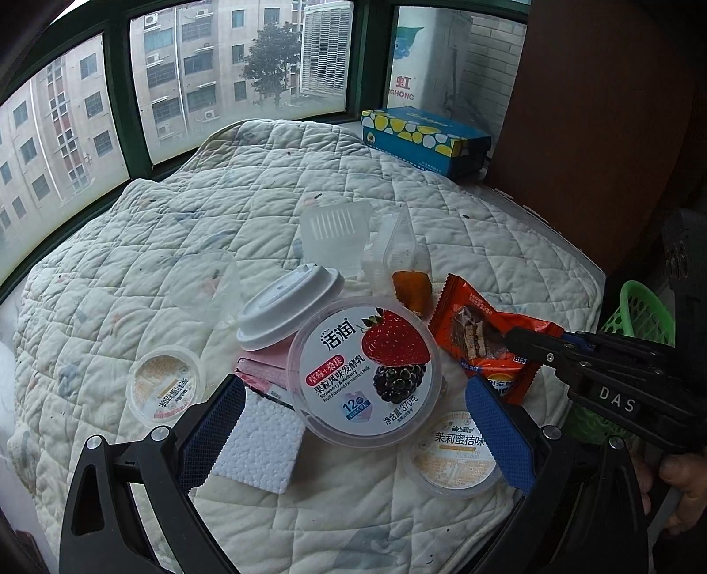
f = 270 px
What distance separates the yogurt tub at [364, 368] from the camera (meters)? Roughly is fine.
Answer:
0.15 meters
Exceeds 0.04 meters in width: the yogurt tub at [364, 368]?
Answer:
Yes
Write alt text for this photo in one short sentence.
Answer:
A gripper hovers over food packaging and plastic containers on a pale quilted cover beside windows.
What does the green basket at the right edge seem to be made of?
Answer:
Plastic
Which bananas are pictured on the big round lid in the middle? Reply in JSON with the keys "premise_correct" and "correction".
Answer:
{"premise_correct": false, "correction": "The lid shows a strawberry and a blackberry, not bananas."}
